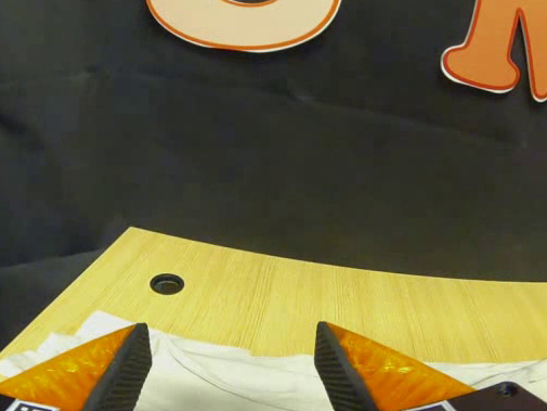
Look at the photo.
Input: Tell me the distance from the viewpoint to the spot at pixel (390, 410). Round it.
Output: 8 cm.
Input: How far does the camera sit from the spot at pixel (361, 367)? Round it.
Output: 11 cm.
Input: From this vantage point, how far off is the spot at pixel (387, 400)? Round it.
Output: 9 cm.
Input: please estimate depth for the spot at pixel (386, 390)
Round it.
Output: 9 cm.
Input: Tell me how far into the scene the spot at pixel (387, 379) sits, measured from the camera. Round it.
Output: 10 cm.
Input: The spot at pixel (361, 367) to the spot at pixel (364, 382), how far? Round it.
Output: 1 cm.
Input: What distance is the spot at pixel (350, 408) from the camera at? Round it.
Output: 10 cm.
Input: Where along the depth axis is the spot at pixel (364, 382), counting from the camera? Round it.
Output: 10 cm.
